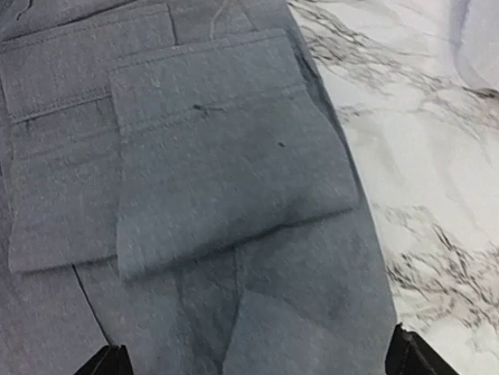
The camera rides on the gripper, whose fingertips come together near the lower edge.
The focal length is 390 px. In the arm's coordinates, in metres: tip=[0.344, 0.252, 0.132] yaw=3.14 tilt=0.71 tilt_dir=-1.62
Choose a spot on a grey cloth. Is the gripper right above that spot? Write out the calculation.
Grey cloth: at (160, 202)
Where the gripper would land: (240, 316)
Error right in the picture ≈ -0.041 m
Error up in the picture ≈ 0.061 m
Picture right, in the arm's axes = (cos(yaw), sin(yaw)) = (cos(3.14), sin(3.14)) = (-1.000, 0.002)
Picture up, in the arm's axes = (-sin(yaw), cos(yaw)) = (-0.002, -1.000)
Move = error right × picture right + error up × picture up = -0.041 × (-1.000, 0.002) + 0.061 × (-0.002, -1.000) = (0.041, -0.061) m
Target = tip + move = (0.344, 0.252) + (0.041, -0.061) = (0.385, 0.191) m
Length of the move = √(0.041² + (-0.061)²) = 0.073 m
Lined up (within 0.02 m)? 0.073 ≥ 0.02, so no
